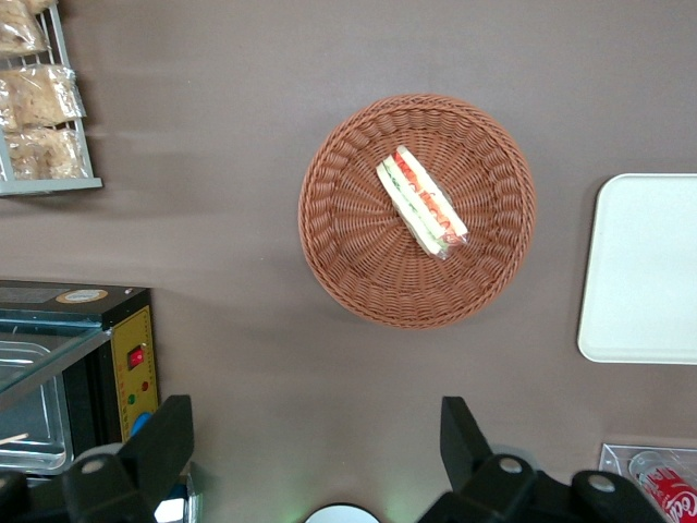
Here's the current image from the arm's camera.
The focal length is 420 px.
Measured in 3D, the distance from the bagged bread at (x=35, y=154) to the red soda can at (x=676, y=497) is 949 millimetres.
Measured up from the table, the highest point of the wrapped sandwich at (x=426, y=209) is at 130 millimetres.
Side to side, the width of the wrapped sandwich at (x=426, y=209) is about 55 millimetres.
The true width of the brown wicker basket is 289 millimetres.
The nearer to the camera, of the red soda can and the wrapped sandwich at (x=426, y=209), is the wrapped sandwich.
